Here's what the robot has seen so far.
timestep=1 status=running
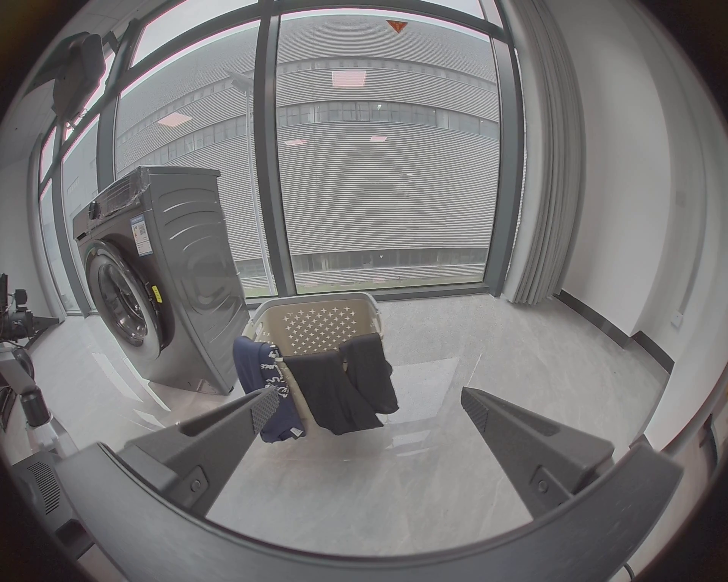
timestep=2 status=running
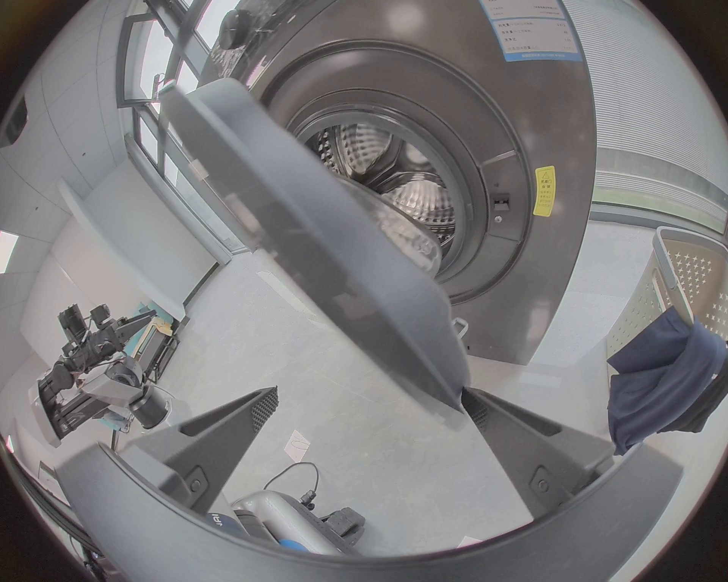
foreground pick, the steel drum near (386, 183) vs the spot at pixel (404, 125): spot at pixel (404, 125)
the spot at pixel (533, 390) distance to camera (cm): 37.2
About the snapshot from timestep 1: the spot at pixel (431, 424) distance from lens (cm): 56.4
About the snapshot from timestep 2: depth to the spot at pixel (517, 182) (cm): 14.9
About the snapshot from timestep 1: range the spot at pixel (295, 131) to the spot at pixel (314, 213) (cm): 49.5
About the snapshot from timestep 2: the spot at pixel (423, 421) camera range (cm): 46.3
